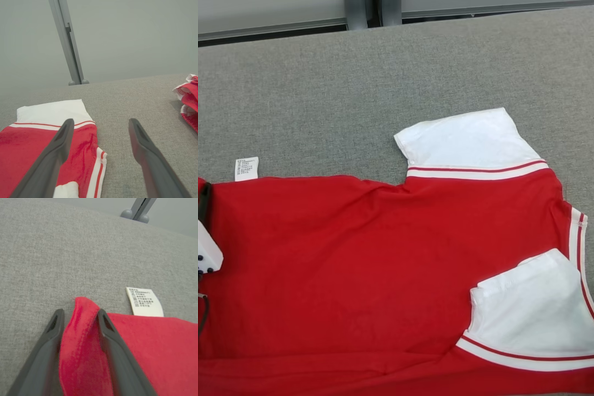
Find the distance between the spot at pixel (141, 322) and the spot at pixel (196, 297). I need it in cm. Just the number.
9
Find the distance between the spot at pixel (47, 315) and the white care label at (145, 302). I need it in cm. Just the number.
9
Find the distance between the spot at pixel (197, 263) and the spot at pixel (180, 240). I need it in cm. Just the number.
6
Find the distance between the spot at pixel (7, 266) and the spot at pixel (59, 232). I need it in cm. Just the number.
7
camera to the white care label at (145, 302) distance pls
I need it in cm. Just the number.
13
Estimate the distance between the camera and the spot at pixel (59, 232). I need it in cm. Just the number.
15
